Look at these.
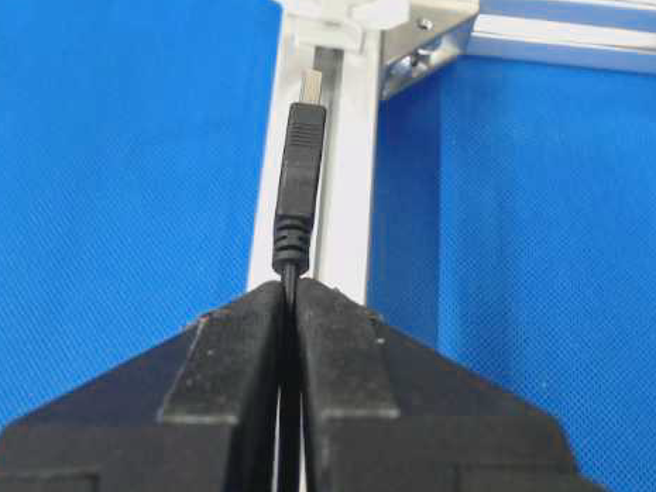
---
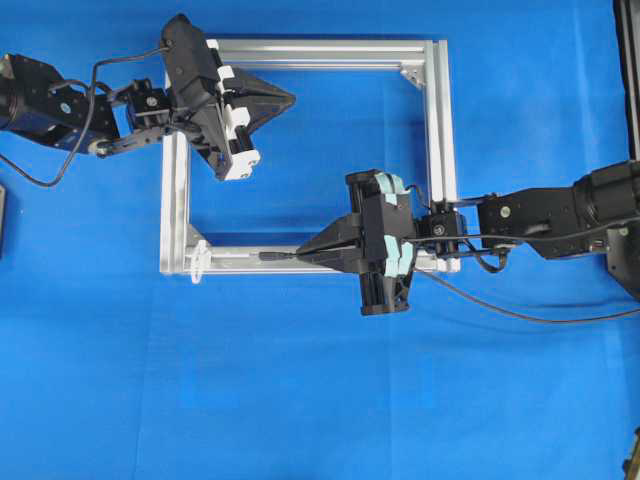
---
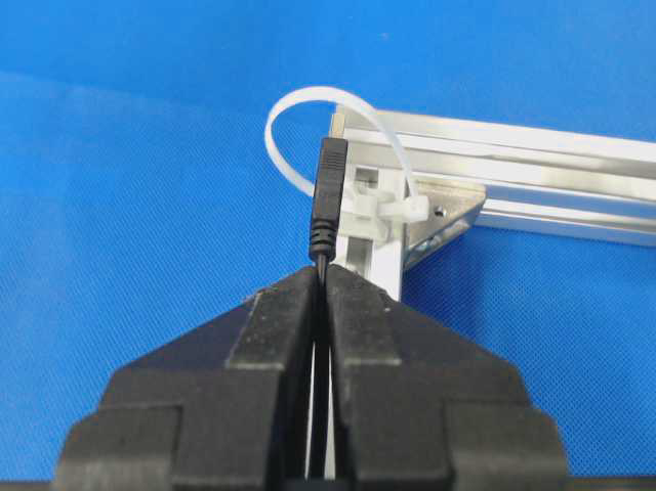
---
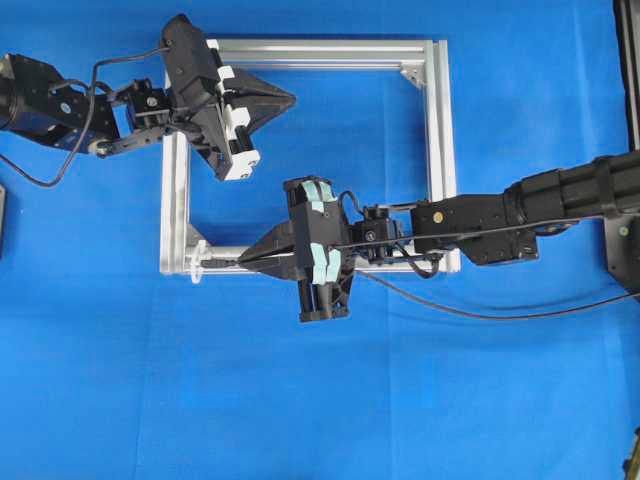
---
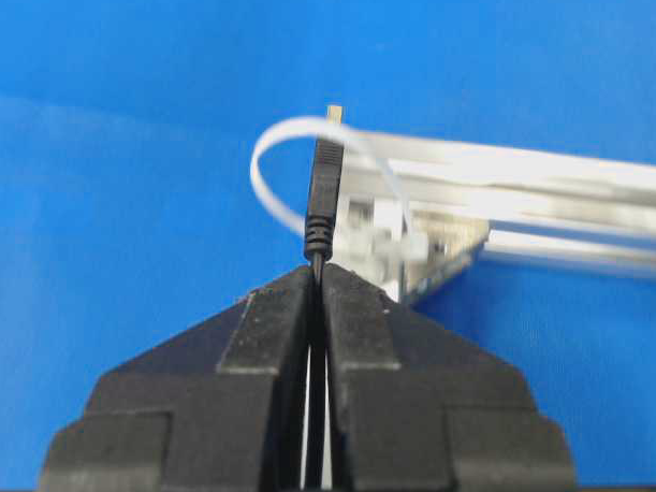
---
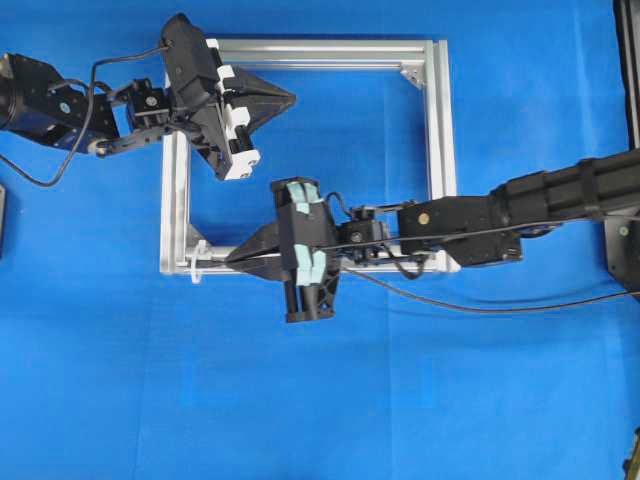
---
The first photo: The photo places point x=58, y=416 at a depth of 3.3 in.
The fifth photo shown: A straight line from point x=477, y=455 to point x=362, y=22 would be 10.2 in long.
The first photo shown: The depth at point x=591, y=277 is 9.7 in.
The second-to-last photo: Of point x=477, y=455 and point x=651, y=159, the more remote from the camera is point x=651, y=159.
